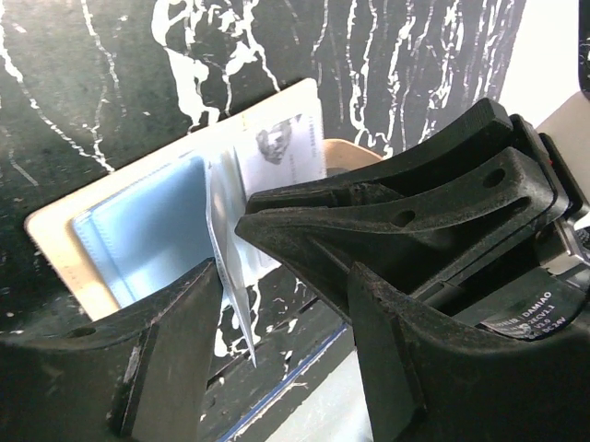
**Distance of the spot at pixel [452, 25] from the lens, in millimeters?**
327 millimeters.

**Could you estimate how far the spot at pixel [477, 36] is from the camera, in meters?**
0.382 meters.

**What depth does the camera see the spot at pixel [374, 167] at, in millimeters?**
167 millimeters.

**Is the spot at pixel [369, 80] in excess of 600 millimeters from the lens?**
Nope.

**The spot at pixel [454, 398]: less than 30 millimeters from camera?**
Nope.

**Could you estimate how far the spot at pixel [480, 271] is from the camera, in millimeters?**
136 millimeters.

